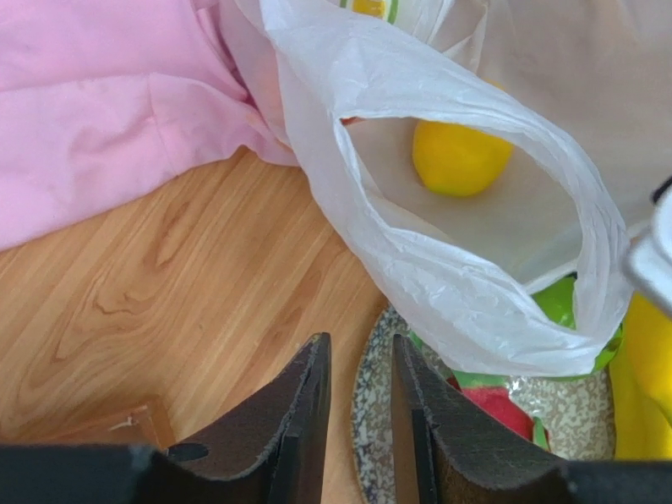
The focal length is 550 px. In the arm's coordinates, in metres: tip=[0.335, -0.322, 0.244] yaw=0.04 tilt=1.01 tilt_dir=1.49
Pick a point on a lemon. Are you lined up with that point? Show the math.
Lemon: at (459, 156)
Going straight down, the gripper lands at: (300, 350)
Offset right in the image ~ 0.095 m
Offset up in the image ~ 0.125 m
Image right, in the arm's axes = (cos(yaw), sin(yaw)) = (cos(0.04), sin(0.04)) = (0.999, 0.040)
Image up, in the arm's axes = (-sin(yaw), cos(yaw)) = (-0.040, 0.999)
Move = offset right * image right + offset up * image up = 0.095 * (0.999, 0.040) + 0.125 * (-0.040, 0.999) = (0.090, 0.129) m
New position = tip + move = (0.335, -0.322) + (0.090, 0.129) = (0.425, -0.193) m
Distance to move = sqrt(0.090**2 + 0.129**2) = 0.157 m
Lined up (within 0.02 m)? 0.157 >= 0.02, so no
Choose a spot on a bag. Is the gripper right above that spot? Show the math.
Bag: at (639, 54)
Going straight down, the gripper lands at: (300, 350)
Offset right in the image ~ 0.273 m
Offset up in the image ~ 0.243 m
Image right, in the arm's axes = (cos(yaw), sin(yaw)) = (cos(0.04), sin(0.04)) = (0.999, 0.040)
Image up, in the arm's axes = (-sin(yaw), cos(yaw)) = (-0.040, 0.999)
Move = offset right * image right + offset up * image up = 0.273 * (0.999, 0.040) + 0.243 * (-0.040, 0.999) = (0.263, 0.254) m
New position = tip + move = (0.335, -0.322) + (0.263, 0.254) = (0.598, -0.068) m
Distance to move = sqrt(0.263**2 + 0.254**2) = 0.366 m
Lined up (within 0.02 m)? 0.366 >= 0.02, so no
